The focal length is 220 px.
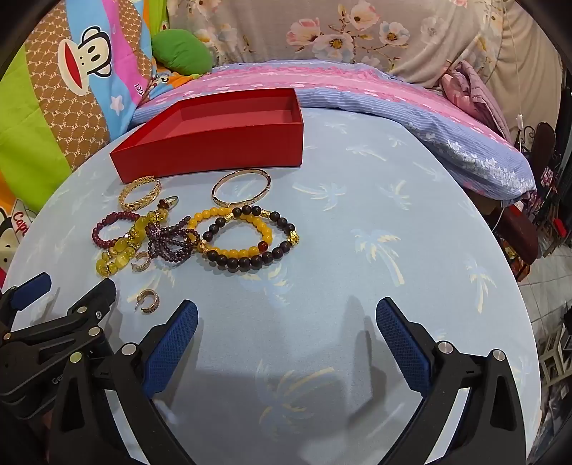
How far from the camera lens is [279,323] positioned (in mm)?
124

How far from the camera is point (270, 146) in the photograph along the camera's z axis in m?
0.212

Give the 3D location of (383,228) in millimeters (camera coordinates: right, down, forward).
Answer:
(80, -11, 174)

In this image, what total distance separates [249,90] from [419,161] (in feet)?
1.069

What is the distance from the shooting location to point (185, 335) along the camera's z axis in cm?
9.5

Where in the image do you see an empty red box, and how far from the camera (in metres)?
(214,153), 0.214 metres

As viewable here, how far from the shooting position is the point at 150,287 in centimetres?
13.8

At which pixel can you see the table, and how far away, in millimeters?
[393,214], 185 millimeters

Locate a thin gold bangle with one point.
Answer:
(241,186)

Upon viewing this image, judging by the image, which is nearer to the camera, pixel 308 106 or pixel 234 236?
pixel 234 236

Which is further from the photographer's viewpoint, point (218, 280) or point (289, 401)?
point (218, 280)

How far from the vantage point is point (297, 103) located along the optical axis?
266mm

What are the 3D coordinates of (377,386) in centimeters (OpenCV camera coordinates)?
(5.0, 8.0, 9.5)

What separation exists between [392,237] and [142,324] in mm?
199

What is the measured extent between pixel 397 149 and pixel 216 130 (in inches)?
9.82

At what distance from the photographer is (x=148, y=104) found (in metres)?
0.457

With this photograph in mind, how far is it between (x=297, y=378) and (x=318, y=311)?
43 mm

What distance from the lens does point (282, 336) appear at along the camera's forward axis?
11.9cm

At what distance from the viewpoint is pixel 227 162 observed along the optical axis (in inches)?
8.81
